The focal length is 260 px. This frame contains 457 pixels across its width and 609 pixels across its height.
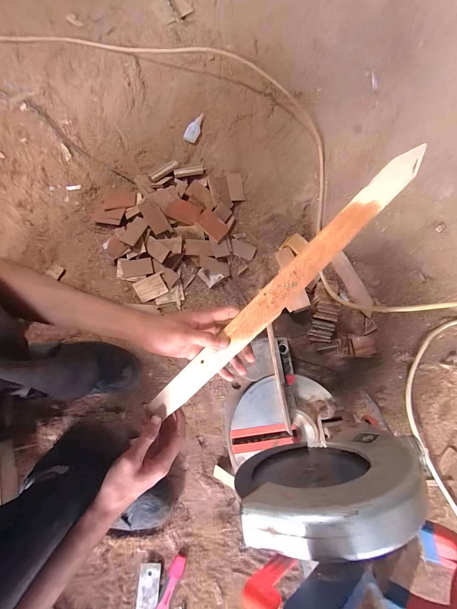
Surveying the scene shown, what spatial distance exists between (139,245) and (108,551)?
627 mm

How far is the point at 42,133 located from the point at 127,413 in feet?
2.540

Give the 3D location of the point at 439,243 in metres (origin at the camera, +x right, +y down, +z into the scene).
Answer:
(0.493, -0.144, 0.596)

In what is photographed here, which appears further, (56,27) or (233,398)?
(56,27)

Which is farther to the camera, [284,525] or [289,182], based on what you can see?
[289,182]

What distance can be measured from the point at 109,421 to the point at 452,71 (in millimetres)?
1239

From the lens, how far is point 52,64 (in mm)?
731

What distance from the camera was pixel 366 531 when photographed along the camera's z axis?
212 millimetres

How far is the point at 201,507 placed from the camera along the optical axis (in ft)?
1.675

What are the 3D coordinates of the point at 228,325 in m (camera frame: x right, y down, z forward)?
(0.001, 0.029, 0.350)

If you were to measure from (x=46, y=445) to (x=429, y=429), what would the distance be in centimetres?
79.0

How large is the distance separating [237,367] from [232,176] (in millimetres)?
504

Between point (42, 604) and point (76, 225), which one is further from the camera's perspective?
point (76, 225)

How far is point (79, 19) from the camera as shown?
74.1 centimetres

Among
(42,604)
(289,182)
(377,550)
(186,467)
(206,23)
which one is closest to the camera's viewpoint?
(377,550)

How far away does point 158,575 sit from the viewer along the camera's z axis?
0.481 metres

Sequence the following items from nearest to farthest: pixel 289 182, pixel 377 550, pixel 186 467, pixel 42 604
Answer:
pixel 377 550, pixel 42 604, pixel 186 467, pixel 289 182

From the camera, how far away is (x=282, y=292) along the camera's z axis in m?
0.314

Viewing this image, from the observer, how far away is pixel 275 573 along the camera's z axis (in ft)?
0.755

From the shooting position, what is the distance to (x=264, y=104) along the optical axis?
0.668 meters

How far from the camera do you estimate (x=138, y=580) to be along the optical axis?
48.8cm

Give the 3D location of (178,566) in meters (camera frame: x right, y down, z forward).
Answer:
(-0.094, 0.497, 0.482)

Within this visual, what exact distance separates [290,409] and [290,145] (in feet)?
2.050
